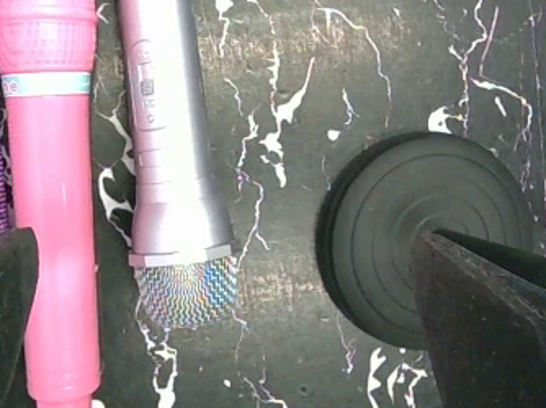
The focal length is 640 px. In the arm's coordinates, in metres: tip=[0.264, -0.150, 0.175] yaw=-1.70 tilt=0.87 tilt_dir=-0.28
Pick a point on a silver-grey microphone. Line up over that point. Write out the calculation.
Silver-grey microphone: pixel (183, 245)
Spot straight below the gripper: (176, 210)
Error right in the image ≈ 0.002 m
Error up in the image ≈ -0.014 m
Image right, in the arm's axes = (cos(yaw), sin(yaw)) = (cos(-1.70), sin(-1.70)) = (-0.129, -0.992)
Image up, in the arm's axes = (-sin(yaw), cos(yaw)) = (0.992, -0.129)
Move = error right × image right + error up × image up = 0.002 × (-0.129, -0.992) + (-0.014) × (0.992, -0.129) = (-0.014, 0.000) m
Goal = tip + move = (0.264, -0.150) + (-0.014, 0.000) = (0.250, -0.150) m
Length of the move = √((-0.014)² + 0.000²) = 0.014 m
Lined up before moving (within 0.02 m)? 0.014 < 0.02, so yes
